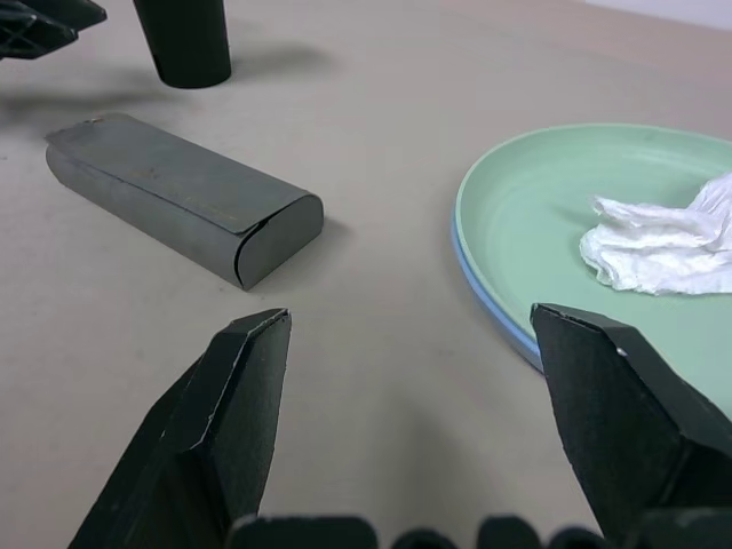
The z-distance from the camera to the spot at [686, 285] is 18.8cm.
Given the spot at [20, 339] and the spot at [269, 399], the farther one from the lens is the spot at [20, 339].
In the real scene, the spot at [20, 339] and the spot at [269, 399] are separated by 13.9cm, point to point.
